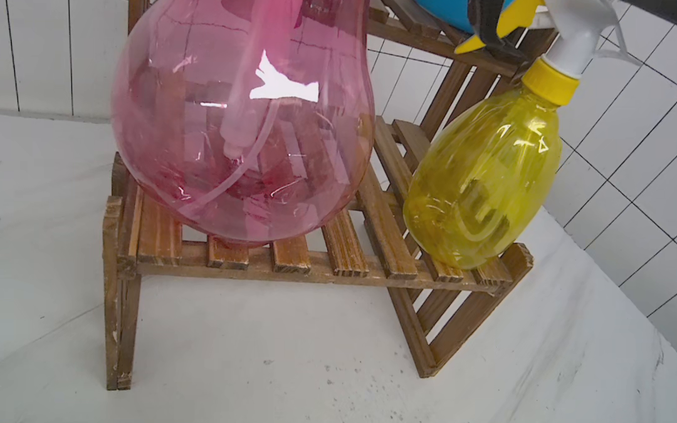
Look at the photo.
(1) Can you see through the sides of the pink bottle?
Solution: Yes, it's see-through.
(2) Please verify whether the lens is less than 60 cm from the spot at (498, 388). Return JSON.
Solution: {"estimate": true}
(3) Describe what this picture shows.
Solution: A clear pink bottle and a yellow spray bottle sit on a slatted wooden rack, on a pale surface with white tiled walls behind.
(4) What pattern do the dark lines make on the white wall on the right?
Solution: A grid of tiles
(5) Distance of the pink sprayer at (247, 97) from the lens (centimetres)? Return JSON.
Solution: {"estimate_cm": 19.4}
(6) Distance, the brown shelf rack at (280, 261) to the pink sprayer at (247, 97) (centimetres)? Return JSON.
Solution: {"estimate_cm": 10.0}
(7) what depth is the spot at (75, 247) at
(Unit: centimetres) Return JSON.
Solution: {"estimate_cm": 37.3}
